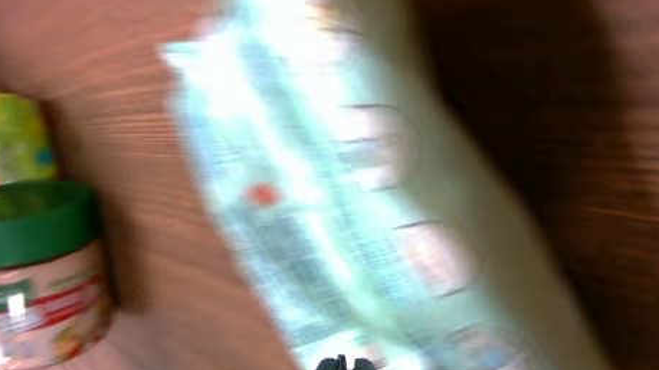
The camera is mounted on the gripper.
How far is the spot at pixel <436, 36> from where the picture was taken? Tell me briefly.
It's 0.095 m away.

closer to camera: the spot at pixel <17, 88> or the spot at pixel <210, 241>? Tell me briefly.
Looks like the spot at pixel <210, 241>.

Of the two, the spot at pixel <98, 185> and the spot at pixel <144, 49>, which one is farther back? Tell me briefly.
Probably the spot at pixel <98, 185>.

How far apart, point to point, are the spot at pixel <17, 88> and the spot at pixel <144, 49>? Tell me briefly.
roughly 0.189 m

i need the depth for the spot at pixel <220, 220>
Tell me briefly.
It's roughly 0.172 m from the lens.

